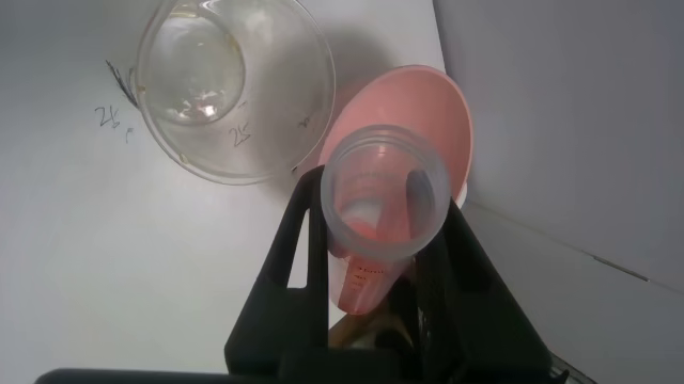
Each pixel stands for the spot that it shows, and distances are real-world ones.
A straight line from the spot at pixel (234, 299) to the spot at pixel (136, 253) would be 9.1 centimeters long.
The straight-line distance between the spot at pixel (217, 69) and the spot at pixel (581, 62) is 24.9 centimeters.
Of the spot at pixel (292, 92) and the spot at pixel (217, 69), the shallower in depth is the spot at pixel (217, 69).
Judging by eye, the spot at pixel (136, 253) is 23.5 centimeters from the camera.
Along the camera's viewing axis, the spot at pixel (620, 115) is 24.2 centimeters out.
